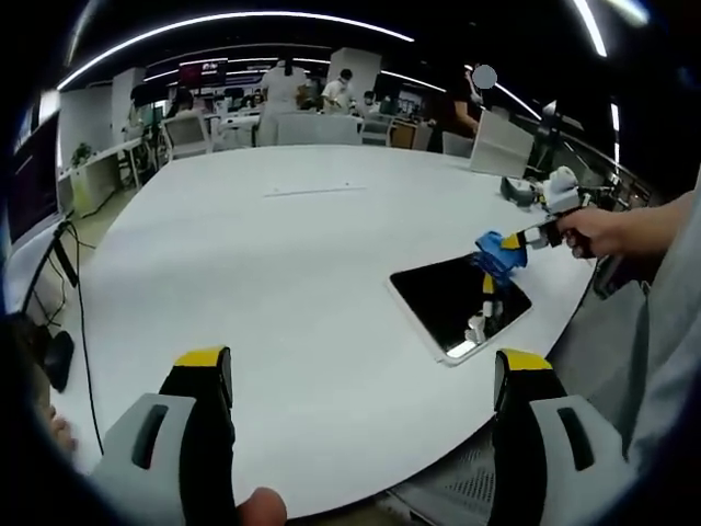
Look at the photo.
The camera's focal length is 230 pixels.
At which pixel can you see the big white table, and how far away, in meters?
x=274, y=252, 0.376 m

Where in the image can you see the blue cloth?
x=500, y=254

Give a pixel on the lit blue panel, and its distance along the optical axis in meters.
I'd need a view that shows the lit blue panel, and this one doesn't.

Can you see an upright white panel? (yes/no)
yes

